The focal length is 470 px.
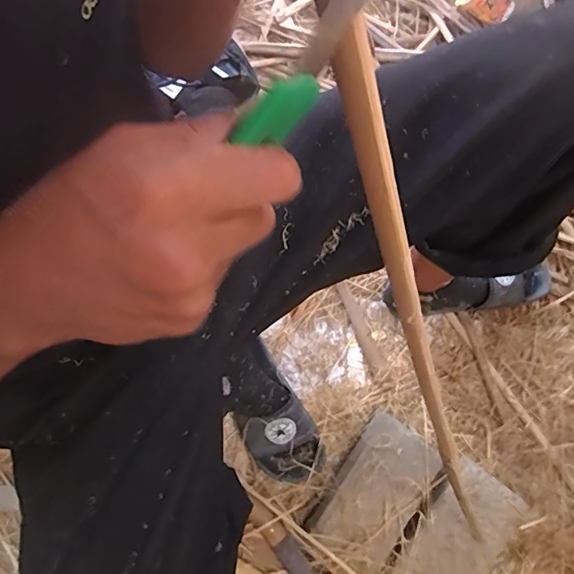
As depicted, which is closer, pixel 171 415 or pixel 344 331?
pixel 171 415

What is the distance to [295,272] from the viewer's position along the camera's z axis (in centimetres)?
39.9

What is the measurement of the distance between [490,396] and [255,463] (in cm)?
37.5

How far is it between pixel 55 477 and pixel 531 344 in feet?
2.245

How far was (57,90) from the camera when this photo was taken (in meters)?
0.246

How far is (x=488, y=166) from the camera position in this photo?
13.13 inches

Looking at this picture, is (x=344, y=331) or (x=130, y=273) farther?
(x=344, y=331)

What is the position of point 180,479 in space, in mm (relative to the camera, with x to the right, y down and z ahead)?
(-90, 164, 402)

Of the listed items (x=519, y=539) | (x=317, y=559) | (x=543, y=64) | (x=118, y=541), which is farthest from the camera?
(x=519, y=539)

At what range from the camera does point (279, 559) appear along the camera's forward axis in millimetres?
634

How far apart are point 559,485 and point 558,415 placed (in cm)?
10.3

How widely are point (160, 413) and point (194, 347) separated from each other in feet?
0.202

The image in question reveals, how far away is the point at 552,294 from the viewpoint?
2.483 ft

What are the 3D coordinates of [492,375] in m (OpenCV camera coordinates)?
(0.324, 0.138, 0.739)

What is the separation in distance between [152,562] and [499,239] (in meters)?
0.432

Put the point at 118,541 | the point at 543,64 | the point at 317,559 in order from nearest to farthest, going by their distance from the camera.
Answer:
the point at 543,64 → the point at 118,541 → the point at 317,559

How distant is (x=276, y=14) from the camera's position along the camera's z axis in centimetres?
84.9

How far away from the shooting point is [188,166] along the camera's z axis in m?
0.151

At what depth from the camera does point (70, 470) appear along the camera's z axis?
1.290ft

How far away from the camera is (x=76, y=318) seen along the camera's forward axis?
179 millimetres

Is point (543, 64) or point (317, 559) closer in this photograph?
point (543, 64)

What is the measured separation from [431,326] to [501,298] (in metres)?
0.116

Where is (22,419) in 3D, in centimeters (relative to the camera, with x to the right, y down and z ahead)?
(-21.7, 10.9, 38.7)
